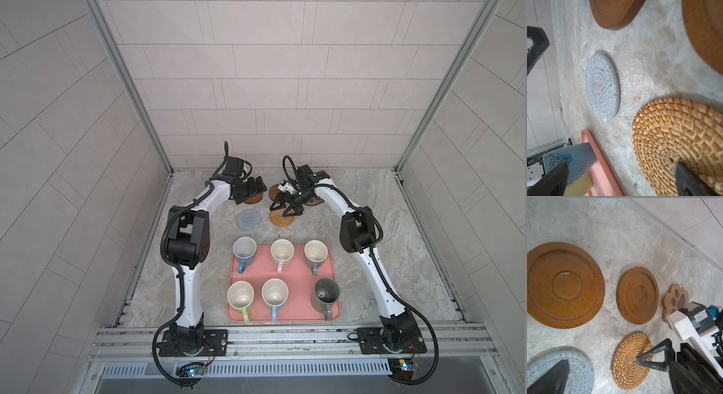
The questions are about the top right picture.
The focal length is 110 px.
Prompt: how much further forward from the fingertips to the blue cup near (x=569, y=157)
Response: 4.1 in.

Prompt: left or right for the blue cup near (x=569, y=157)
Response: Left.

